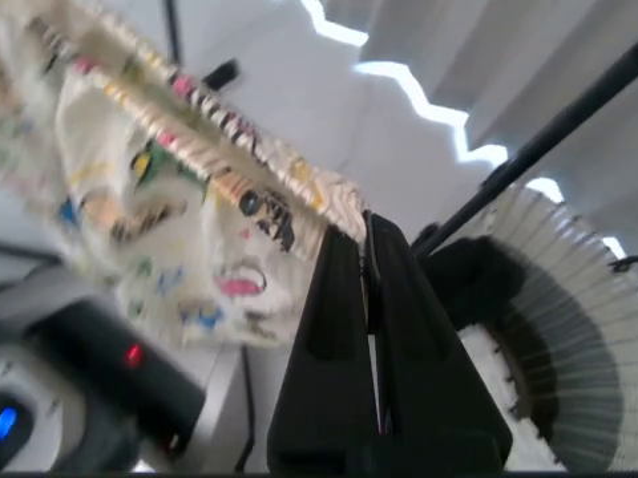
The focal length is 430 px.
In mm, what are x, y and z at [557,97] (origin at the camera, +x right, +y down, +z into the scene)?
(606, -361, 1078)

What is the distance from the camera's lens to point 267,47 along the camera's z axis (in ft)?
4.28

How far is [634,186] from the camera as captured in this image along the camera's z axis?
108.6 cm

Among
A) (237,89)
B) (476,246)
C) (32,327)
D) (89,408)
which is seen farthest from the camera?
(237,89)

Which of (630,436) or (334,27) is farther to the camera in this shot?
(334,27)

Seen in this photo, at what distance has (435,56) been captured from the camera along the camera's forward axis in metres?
1.24

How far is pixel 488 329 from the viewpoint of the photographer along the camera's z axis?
0.59 metres

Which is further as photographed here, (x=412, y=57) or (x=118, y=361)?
(x=412, y=57)

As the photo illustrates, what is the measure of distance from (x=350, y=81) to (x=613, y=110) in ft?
2.31

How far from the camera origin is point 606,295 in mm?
731

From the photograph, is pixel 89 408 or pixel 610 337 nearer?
pixel 89 408

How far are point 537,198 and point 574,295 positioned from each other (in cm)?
21.0

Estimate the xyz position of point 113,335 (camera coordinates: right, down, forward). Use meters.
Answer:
(-0.328, 0.154, 0.684)

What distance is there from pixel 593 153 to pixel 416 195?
471 mm

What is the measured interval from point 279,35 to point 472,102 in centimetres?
62.6

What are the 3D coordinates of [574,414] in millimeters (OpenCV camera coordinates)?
(498, 343, 823)

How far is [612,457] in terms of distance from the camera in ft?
2.31

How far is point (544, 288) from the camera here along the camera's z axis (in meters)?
0.85

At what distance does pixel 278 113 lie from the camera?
4.024ft

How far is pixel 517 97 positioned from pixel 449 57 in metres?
0.22

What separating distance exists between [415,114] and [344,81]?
0.24 metres

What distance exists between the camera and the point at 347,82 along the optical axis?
1.32 m

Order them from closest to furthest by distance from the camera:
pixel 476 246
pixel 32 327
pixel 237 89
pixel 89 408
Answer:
1. pixel 89 408
2. pixel 476 246
3. pixel 32 327
4. pixel 237 89
